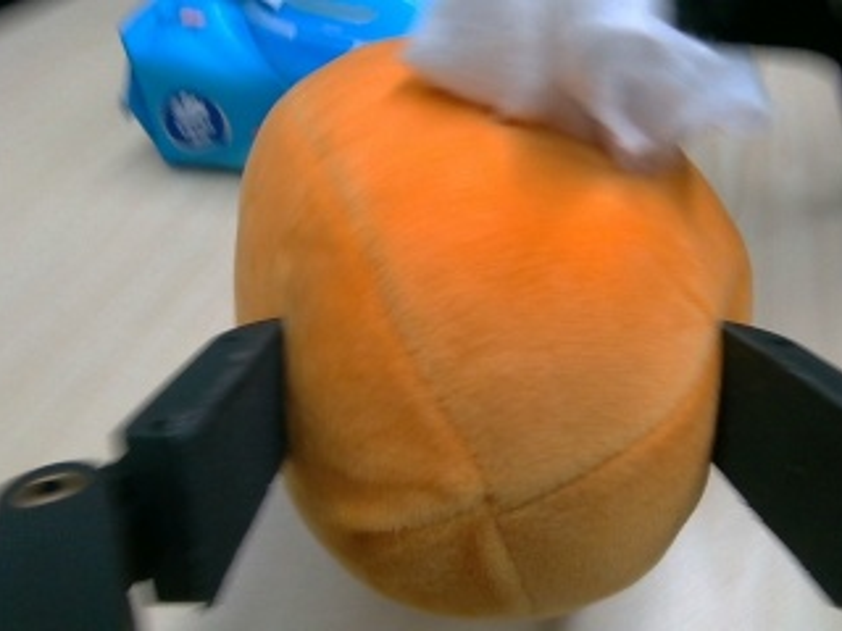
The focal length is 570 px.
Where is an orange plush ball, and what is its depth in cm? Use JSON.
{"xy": [501, 282], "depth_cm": 6.9}
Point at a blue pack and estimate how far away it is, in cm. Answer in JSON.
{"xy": [222, 53], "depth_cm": 24.9}
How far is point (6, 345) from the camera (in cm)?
21.9
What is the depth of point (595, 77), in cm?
7.6
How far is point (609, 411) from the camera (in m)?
0.07
